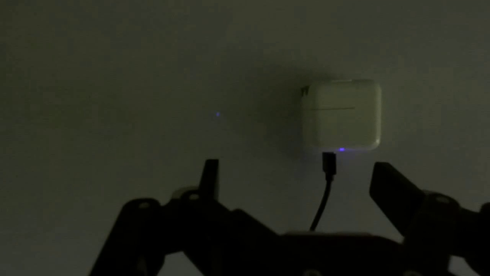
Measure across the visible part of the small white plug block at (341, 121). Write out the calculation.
Actual size ≈ 4.4 cm
Opposite edges: (341, 79), (342, 150)
Size in pixels = sqrt((342 - 341)^2 + (150 - 79)^2) = 71 px
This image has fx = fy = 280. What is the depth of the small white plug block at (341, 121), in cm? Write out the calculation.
Distance from the camera = focal length * actual size / size in pixels = 280 * 4.4 / 71 = 17.4 cm
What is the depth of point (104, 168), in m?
0.212
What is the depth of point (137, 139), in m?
0.211
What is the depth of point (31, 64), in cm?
20.5
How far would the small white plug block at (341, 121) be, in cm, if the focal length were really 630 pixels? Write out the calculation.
Distance from the camera = focal length * actual size / size in pixels = 630 * 4.4 / 71 = 39.0 cm
